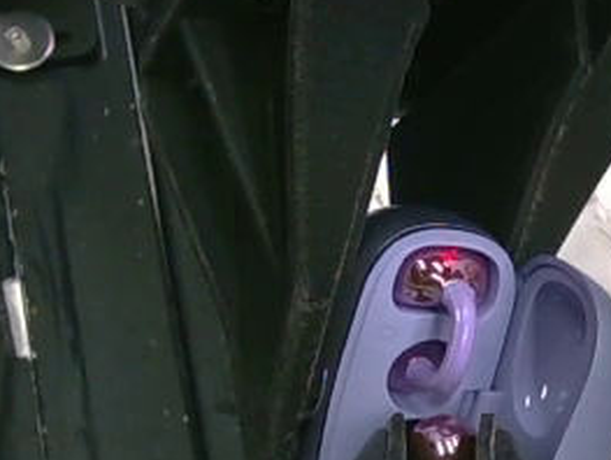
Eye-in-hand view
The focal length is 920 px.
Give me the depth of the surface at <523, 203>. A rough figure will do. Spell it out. Fifteen centimetres.
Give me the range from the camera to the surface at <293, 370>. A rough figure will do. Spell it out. Fifteen centimetres.
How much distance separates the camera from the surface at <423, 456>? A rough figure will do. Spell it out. Fourteen centimetres.
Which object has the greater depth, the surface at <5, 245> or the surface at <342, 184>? The surface at <5, 245>.
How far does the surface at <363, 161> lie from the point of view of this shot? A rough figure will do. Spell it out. Fourteen centimetres.
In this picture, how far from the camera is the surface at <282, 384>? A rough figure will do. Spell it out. Fifteen centimetres.
